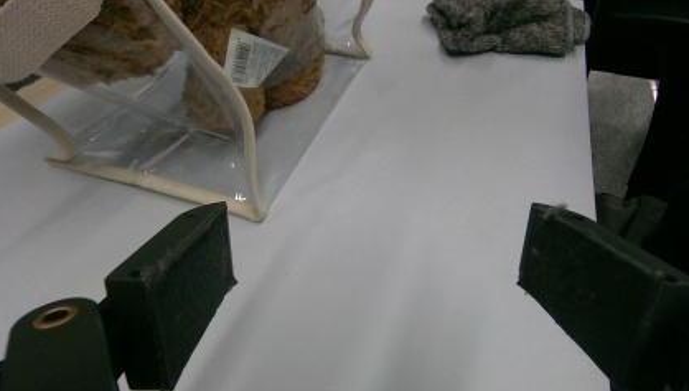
Find the depth of the bag @ (160, 147).
Estimated at 12.1 inches.

Depth of the grey cloth @ (505, 23) from the viewer?
Depth: 15.8 inches.

depth check: the spot at pixel (213, 301) vs the spot at pixel (618, 131), which is farther
That would be the spot at pixel (618, 131).

Estimate how far from the lens the spot at pixel (23, 40) is.
Roughly 7.0 inches.

What's the distance to the spot at pixel (279, 91) from the camera position?
Around 13.0 inches.

What's the camera's distance to the spot at pixel (45, 268)?
9.1 inches.

